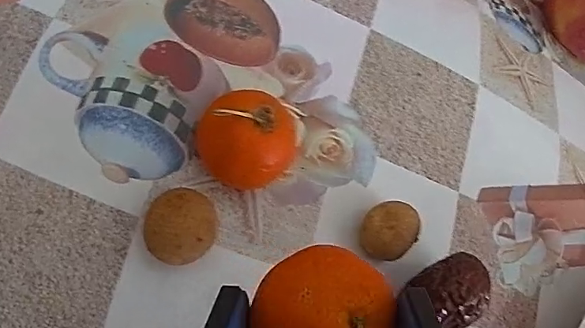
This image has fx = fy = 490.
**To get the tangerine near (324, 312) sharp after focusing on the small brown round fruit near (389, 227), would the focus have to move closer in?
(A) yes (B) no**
(A) yes

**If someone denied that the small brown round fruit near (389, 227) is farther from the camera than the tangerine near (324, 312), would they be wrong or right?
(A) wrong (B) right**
(A) wrong

